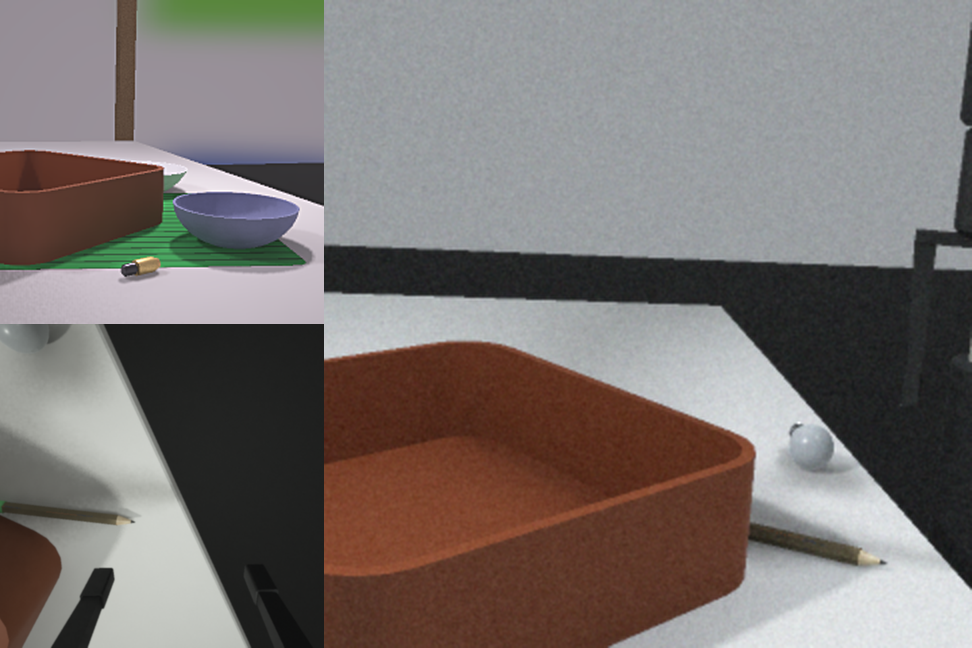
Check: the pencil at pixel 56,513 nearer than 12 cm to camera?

no

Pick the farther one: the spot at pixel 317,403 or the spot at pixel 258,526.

the spot at pixel 258,526

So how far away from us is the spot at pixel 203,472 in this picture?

81.9 cm

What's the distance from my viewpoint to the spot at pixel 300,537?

87.9 cm

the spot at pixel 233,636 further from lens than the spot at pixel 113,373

yes

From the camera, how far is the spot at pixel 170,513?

20.1 cm

